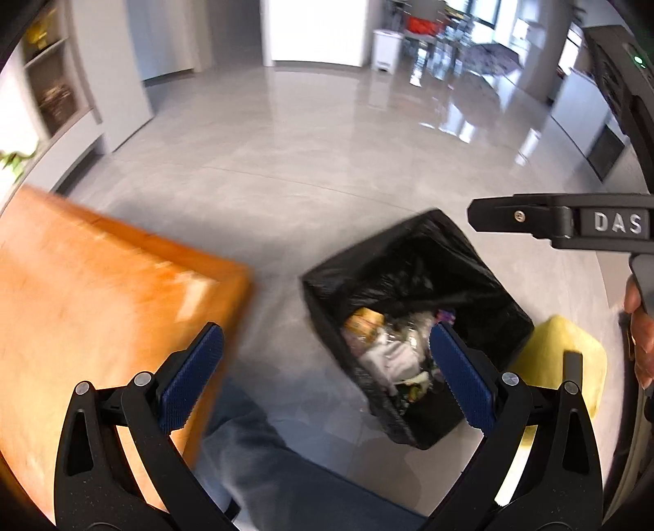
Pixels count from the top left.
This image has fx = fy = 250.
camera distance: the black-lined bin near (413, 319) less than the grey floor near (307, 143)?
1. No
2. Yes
2
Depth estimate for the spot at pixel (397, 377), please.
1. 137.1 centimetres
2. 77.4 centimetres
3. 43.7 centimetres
3
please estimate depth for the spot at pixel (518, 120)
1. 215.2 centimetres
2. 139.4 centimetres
2
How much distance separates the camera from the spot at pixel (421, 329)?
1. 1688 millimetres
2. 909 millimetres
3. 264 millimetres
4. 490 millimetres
4
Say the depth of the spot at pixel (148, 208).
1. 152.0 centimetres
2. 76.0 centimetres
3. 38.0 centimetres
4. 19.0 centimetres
2
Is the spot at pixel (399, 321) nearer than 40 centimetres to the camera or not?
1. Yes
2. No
2
